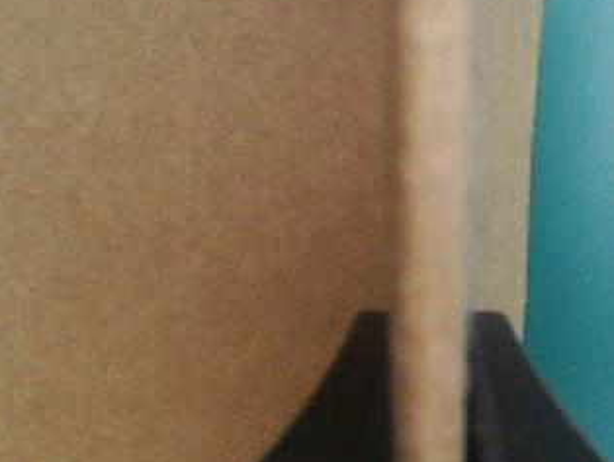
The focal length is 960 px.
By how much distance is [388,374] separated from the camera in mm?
102

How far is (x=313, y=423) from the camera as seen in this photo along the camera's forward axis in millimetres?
93

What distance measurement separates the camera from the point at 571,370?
0.255 meters

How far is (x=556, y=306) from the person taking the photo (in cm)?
25.6

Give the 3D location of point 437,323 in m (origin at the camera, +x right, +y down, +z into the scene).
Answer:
(0.012, 0.009, 0.089)

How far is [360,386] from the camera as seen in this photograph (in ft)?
0.326

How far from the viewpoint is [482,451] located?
0.090 metres

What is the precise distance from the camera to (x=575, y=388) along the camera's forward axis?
25.5 cm

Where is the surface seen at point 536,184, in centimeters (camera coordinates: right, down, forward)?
(6.2, -1.2, 25.7)

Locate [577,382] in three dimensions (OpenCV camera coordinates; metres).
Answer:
(0.071, 0.040, 0.255)

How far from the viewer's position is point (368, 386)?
0.099 m

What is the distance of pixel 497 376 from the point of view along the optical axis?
100 mm
